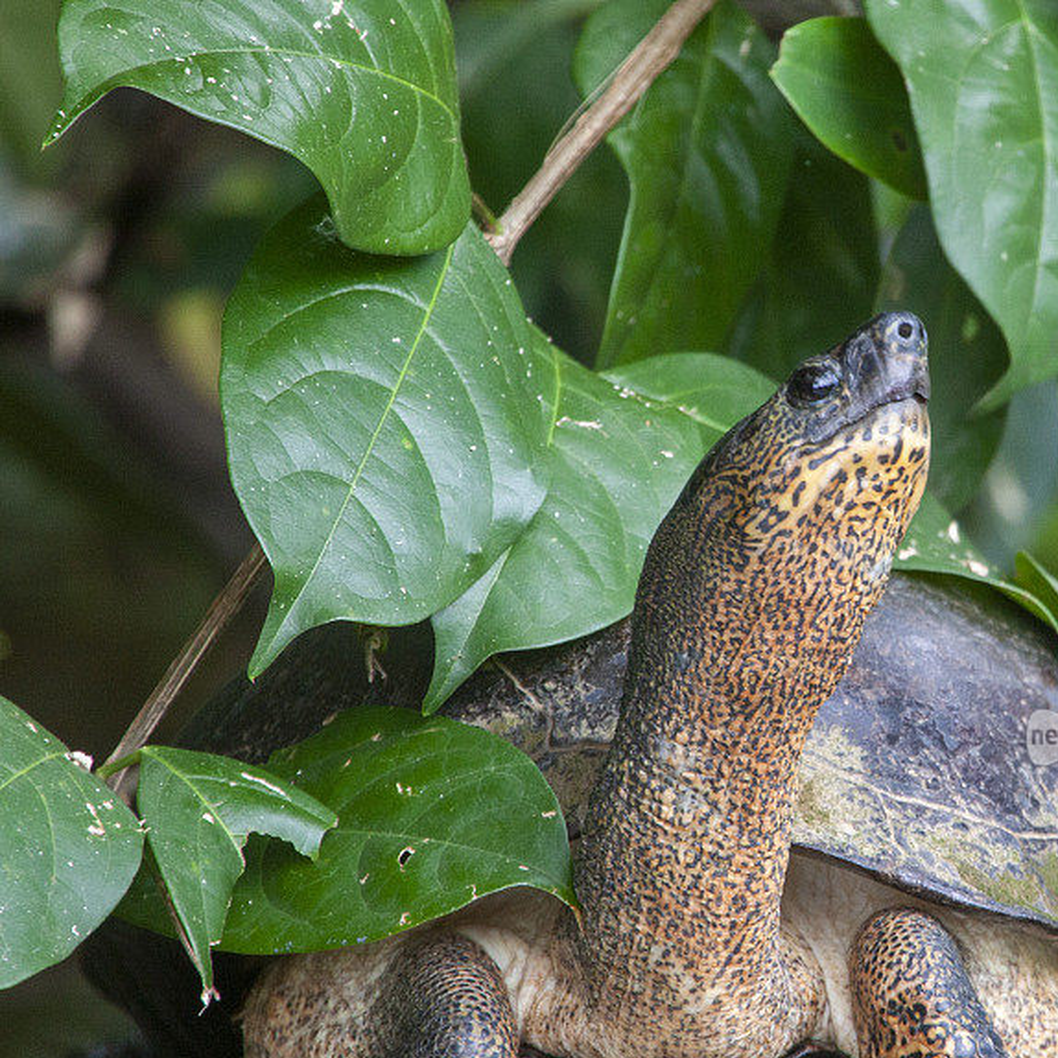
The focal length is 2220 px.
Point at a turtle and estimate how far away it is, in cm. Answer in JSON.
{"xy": [762, 893], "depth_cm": 38.4}
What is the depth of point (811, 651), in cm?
36.1
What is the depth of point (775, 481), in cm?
34.7
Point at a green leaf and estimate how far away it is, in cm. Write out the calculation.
Pixel: (380, 423)
Edge pixels: (376, 257), (376, 622)
Size in the image = 622 - 257 = 365 px
Real size ≈ 6.2 cm
Depth = focal length × real size / size in the image = 2220 × 6.2 / 365 = 37.7 cm
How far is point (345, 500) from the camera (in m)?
0.368
